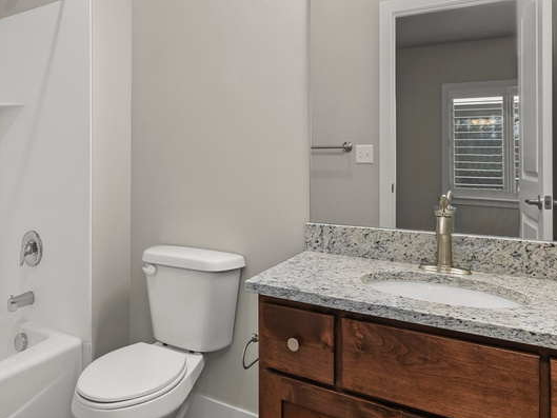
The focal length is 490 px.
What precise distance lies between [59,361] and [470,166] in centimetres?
167

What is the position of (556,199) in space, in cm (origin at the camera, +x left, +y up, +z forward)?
(-75, 4, 157)

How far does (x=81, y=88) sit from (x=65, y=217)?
0.58 m

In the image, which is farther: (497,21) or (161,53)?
(161,53)

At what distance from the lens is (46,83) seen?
204 centimetres

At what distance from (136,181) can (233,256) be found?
62 centimetres

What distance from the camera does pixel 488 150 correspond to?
1.63 metres

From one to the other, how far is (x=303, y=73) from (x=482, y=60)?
0.56 meters

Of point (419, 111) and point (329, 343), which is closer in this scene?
point (329, 343)

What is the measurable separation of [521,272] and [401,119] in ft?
1.84

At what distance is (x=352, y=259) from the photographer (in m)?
1.75

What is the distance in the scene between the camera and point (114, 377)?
1.59 meters

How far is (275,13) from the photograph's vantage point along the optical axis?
1827 mm

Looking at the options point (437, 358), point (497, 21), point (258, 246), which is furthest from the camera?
point (258, 246)

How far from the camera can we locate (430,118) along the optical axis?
1.68 metres

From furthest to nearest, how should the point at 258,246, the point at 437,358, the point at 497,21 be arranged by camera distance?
the point at 258,246, the point at 497,21, the point at 437,358

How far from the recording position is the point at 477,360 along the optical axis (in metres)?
1.18

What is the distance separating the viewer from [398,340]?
1249mm

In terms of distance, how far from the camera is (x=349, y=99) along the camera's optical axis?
5.82ft

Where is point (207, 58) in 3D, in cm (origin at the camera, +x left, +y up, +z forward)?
(30, 63, 196)

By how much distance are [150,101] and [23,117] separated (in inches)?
25.4

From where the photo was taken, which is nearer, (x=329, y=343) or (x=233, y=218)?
(x=329, y=343)

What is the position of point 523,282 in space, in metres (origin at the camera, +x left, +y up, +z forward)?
(-0.64, -0.19, 1.53)
